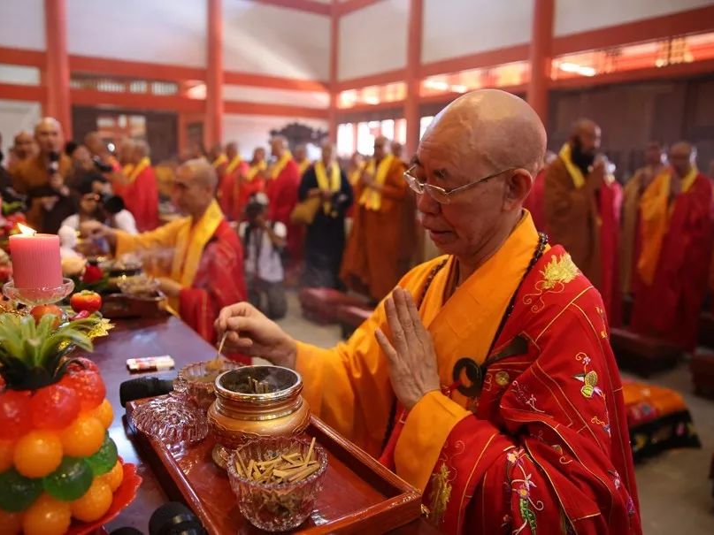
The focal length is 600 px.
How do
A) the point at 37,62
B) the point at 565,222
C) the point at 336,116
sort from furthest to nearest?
the point at 336,116 → the point at 37,62 → the point at 565,222

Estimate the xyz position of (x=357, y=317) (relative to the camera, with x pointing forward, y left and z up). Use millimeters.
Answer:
(4856, -7, -409)

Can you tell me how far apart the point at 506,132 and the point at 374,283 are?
5515 mm

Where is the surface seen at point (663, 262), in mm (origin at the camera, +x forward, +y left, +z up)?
(5021, -2549, 44)

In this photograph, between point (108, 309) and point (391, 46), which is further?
point (391, 46)

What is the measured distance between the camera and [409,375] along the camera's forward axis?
48.1 inches

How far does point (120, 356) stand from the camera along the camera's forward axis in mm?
1678

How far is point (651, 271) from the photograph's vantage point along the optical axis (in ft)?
16.8

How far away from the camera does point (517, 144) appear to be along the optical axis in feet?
3.90

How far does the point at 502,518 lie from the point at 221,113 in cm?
1031

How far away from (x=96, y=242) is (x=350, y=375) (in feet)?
7.22

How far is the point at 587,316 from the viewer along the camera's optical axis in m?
1.16

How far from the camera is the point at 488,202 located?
1.22m

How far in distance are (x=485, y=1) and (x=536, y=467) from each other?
864cm

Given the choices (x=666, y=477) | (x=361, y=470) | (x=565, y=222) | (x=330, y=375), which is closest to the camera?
(x=361, y=470)

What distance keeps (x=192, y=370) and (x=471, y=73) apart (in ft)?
27.7

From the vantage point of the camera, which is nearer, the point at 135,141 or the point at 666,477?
the point at 666,477

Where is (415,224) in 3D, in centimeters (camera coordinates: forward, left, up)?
(665, -65, 48)

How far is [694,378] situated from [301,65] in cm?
944

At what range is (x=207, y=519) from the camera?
82cm

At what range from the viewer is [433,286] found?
4.91 ft

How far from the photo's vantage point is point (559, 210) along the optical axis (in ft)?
16.2

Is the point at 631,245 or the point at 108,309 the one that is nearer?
the point at 108,309
